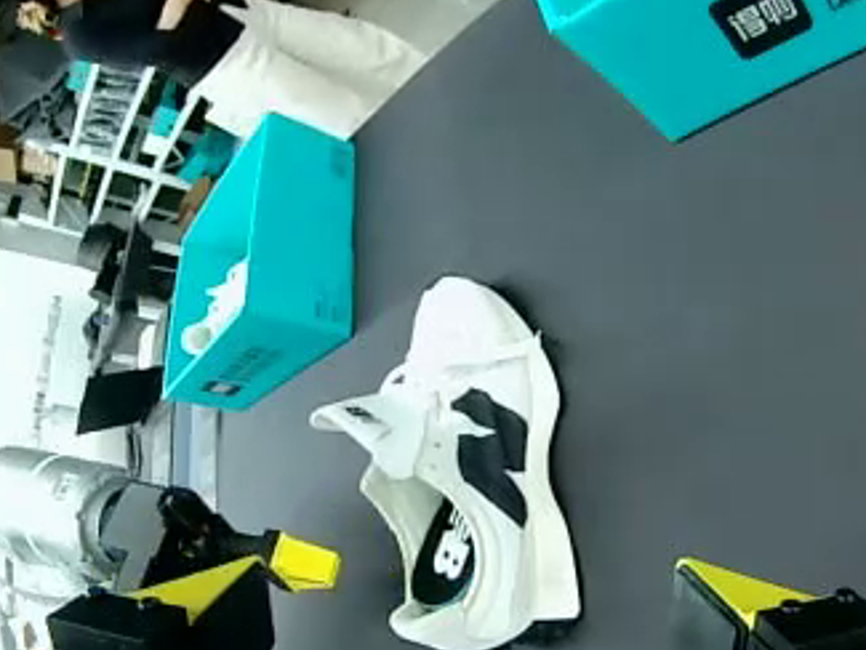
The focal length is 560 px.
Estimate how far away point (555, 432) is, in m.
0.41
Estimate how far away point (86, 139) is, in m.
3.01
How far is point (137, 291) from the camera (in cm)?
315.6
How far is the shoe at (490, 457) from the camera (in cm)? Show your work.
Actual size ≈ 13.5 cm
Endpoints: (375, 503), (553, 433)
Apparent size = √((553 - 375)² + (503 - 433)²) = 191 px
Distance from the camera = focal length × actual size / apparent size = 560 × 13.5 / 191 = 39.6 cm
